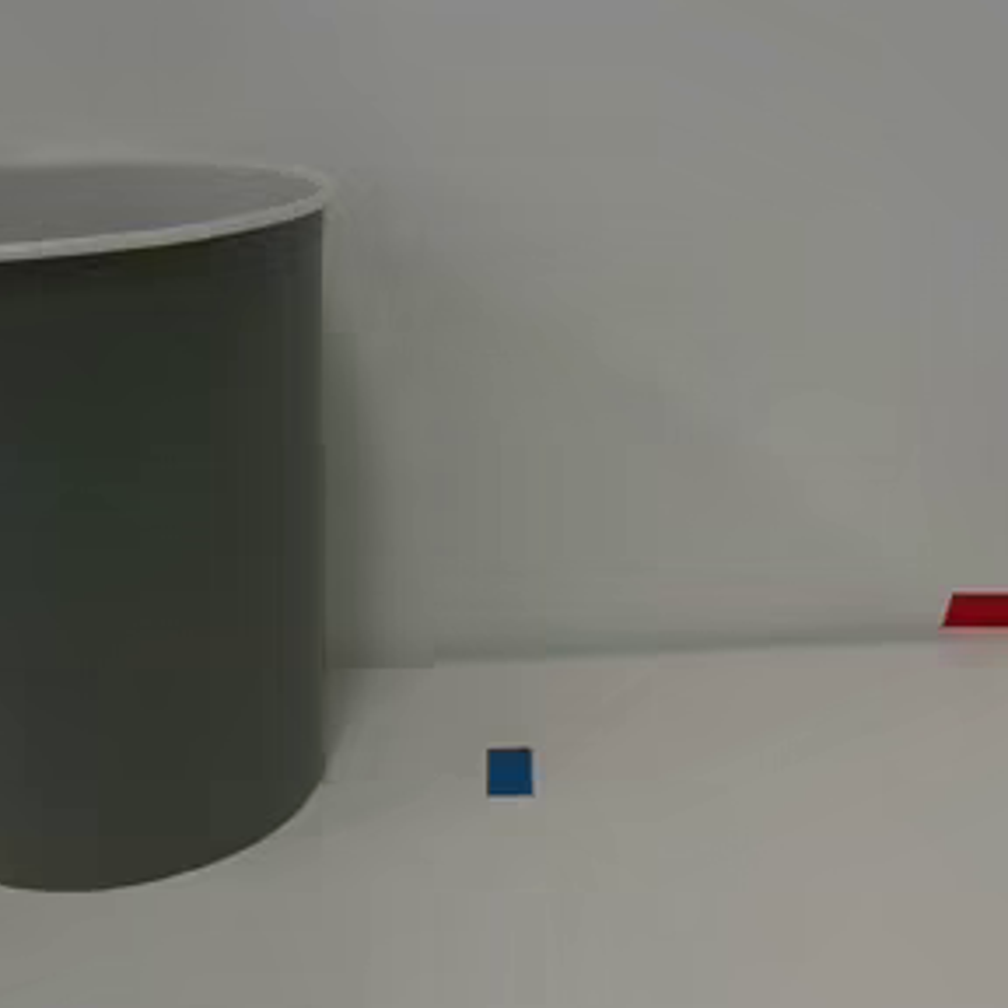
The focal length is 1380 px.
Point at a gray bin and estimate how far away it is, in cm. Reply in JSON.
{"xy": [78, 530], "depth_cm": 42.0}
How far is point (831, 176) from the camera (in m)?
0.575
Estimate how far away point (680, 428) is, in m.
0.621
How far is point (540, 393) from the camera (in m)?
0.607
